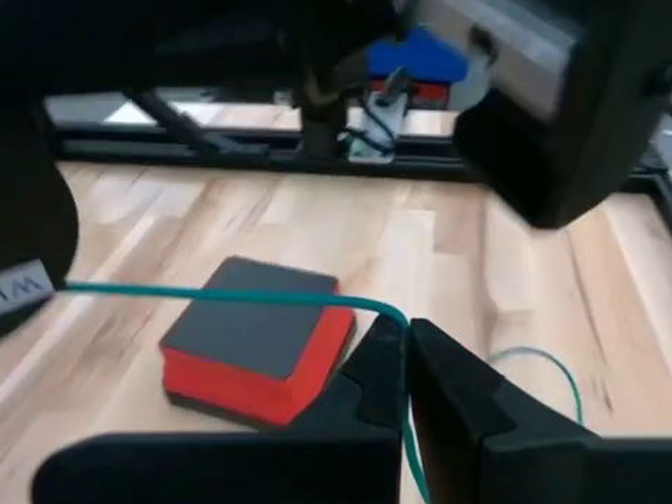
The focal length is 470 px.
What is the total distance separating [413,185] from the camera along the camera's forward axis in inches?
20.51

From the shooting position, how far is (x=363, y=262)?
43.0 cm

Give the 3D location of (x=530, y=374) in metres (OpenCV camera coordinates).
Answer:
(0.141, 0.089, 0.327)

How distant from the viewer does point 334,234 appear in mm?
464

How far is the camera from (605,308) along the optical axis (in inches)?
14.47

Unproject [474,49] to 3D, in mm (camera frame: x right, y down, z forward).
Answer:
(21, -31, 70)

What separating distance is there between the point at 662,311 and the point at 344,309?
26.0cm

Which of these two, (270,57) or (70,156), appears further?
(70,156)

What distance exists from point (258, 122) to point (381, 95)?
0.172 m

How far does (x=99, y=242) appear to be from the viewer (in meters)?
0.479

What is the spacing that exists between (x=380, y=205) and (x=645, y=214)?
0.897ft

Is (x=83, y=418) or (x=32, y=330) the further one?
(x=32, y=330)

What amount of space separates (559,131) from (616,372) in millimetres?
329

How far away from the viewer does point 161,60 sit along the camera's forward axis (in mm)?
100

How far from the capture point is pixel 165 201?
52.8cm

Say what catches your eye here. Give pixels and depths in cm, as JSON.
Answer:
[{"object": "red block", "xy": [261, 347], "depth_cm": 29.7}]

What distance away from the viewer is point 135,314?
40.2cm

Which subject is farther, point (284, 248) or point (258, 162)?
point (258, 162)
